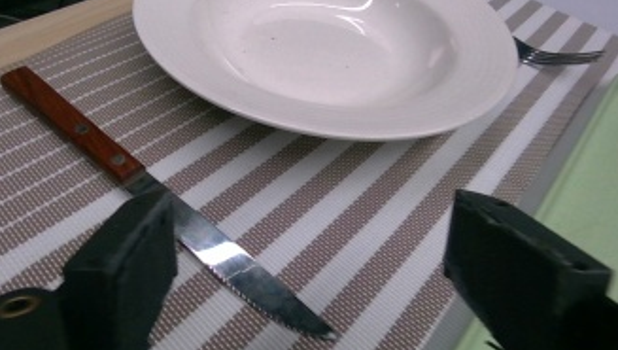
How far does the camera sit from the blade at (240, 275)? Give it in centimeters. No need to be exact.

That's 16 centimeters.

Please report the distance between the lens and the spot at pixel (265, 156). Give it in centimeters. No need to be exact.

Somewhere near 20 centimeters.

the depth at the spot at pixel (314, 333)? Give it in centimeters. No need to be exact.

Roughly 15 centimeters.

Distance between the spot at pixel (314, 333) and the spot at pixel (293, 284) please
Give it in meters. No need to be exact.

About 0.02 meters, straight-line.

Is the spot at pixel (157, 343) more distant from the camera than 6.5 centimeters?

Yes.

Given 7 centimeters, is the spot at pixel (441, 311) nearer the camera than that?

No.

